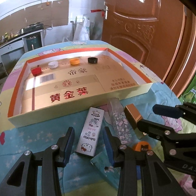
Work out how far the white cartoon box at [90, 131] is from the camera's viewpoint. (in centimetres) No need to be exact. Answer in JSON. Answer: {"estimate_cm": 12}
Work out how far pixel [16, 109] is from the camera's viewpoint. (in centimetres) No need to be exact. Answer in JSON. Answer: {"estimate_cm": 12}
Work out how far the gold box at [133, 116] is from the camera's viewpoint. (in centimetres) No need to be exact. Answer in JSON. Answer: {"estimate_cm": 14}
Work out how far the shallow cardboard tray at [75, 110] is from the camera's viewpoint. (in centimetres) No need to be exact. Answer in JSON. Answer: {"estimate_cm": 15}
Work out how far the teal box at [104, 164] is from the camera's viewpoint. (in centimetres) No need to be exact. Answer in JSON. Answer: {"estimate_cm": 9}
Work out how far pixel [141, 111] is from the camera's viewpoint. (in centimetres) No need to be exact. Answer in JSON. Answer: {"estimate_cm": 17}
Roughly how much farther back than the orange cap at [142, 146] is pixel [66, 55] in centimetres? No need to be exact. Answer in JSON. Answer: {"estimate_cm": 17}
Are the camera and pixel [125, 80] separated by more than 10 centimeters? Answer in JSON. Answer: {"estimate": true}
